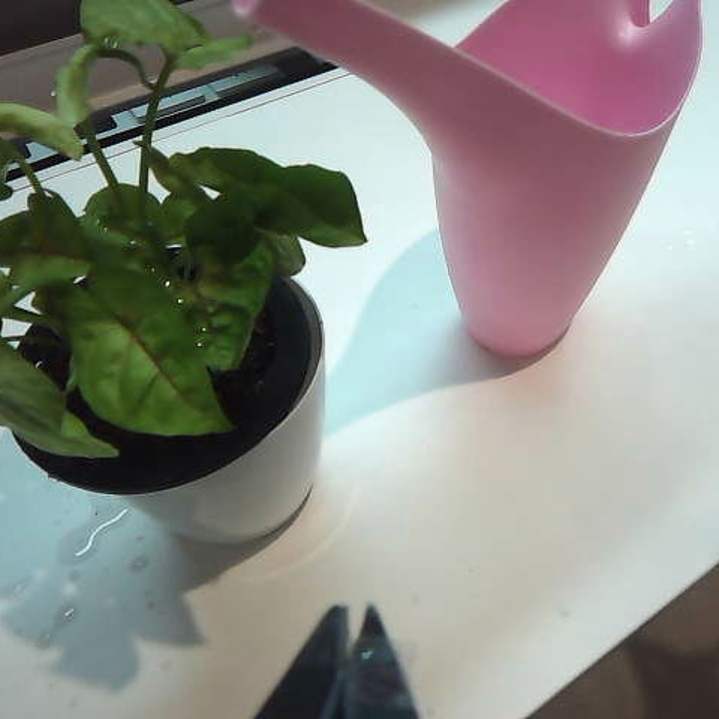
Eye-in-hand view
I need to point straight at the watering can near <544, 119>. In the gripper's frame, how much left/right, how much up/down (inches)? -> It's 2.2 inches to the right and 1.3 inches up in the gripper's frame.
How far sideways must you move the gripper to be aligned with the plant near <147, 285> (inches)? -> My estimate is 3.1 inches to the left.
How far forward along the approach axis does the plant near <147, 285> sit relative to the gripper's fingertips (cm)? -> Approximately 13.4 centimeters.
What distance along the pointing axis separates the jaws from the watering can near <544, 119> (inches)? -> I'd say 8.6 inches.
